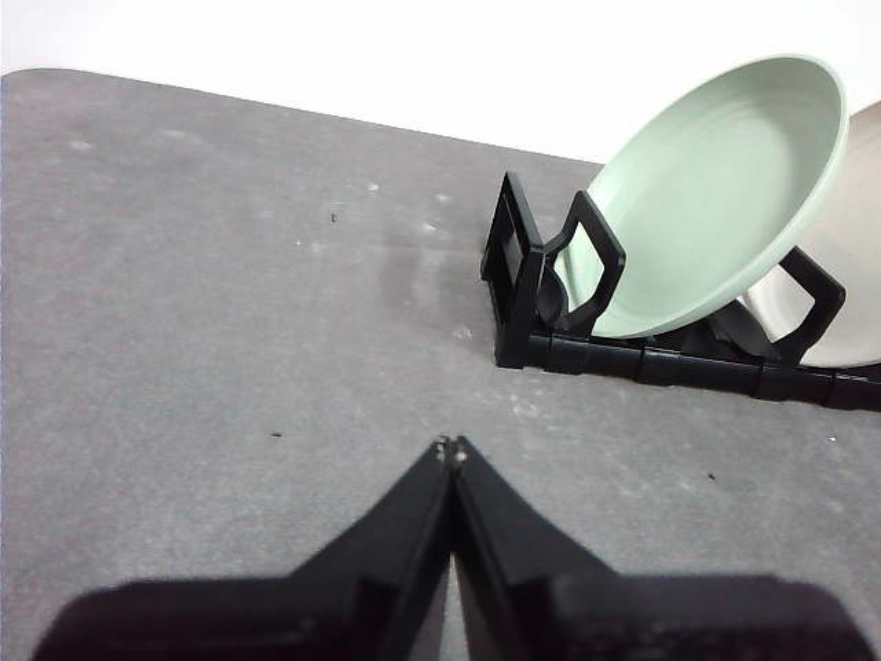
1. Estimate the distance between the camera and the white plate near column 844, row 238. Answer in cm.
43.1
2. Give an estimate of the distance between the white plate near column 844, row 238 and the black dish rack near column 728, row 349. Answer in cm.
11.7
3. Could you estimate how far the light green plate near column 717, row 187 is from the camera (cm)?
38.9
